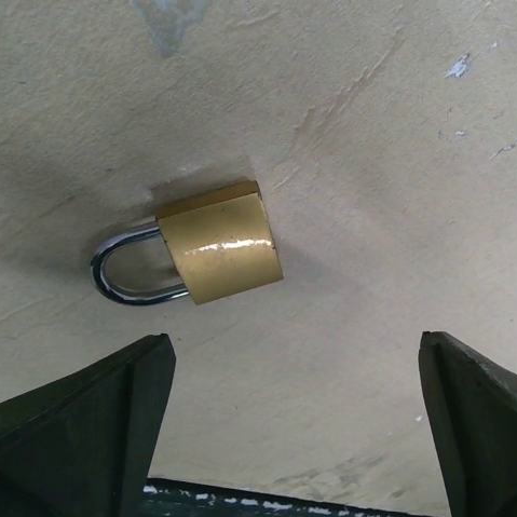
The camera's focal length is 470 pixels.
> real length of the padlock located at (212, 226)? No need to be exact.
about 0.06m
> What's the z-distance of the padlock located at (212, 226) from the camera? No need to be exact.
about 0.13m
